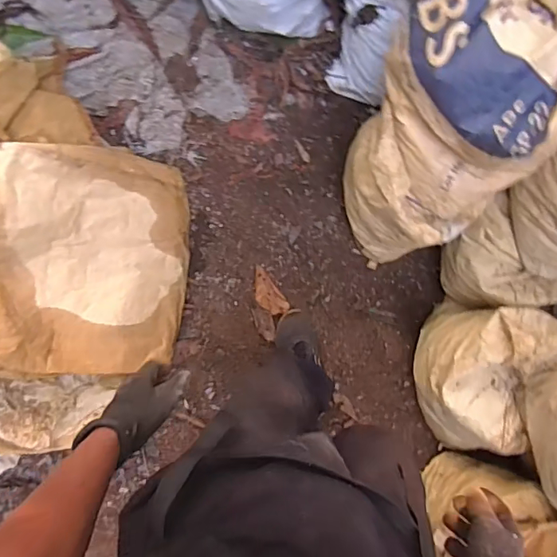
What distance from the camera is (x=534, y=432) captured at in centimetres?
93.7

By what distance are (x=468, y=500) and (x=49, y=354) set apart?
815mm

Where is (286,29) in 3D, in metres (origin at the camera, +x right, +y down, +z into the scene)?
(0.023, -0.557, 1.129)

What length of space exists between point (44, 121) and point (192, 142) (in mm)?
320

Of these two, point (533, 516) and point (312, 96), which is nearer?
point (533, 516)

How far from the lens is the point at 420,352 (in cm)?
118.2

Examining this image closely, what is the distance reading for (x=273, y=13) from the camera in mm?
1068

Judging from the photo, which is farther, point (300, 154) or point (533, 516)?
point (300, 154)

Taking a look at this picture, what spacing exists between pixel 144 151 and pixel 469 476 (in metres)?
1.090

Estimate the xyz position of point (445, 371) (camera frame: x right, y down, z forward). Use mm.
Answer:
(363, 202, 1042)

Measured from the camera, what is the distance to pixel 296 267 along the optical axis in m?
1.299

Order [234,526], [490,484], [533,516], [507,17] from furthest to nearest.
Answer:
1. [490,484]
2. [533,516]
3. [507,17]
4. [234,526]

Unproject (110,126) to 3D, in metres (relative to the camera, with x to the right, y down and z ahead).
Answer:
(-0.386, -0.352, 1.187)

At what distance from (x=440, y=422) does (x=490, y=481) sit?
0.544ft

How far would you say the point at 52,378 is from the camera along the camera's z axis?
1061 millimetres

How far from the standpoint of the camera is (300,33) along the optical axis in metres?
1.186

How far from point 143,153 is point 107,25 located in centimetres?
28.6

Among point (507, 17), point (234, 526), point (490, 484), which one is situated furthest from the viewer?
point (490, 484)

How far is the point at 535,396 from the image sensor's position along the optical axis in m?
0.962

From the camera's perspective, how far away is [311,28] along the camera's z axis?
47.40 inches

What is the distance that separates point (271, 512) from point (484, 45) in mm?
704

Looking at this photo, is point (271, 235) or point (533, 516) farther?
point (271, 235)

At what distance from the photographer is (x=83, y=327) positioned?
106.6 cm
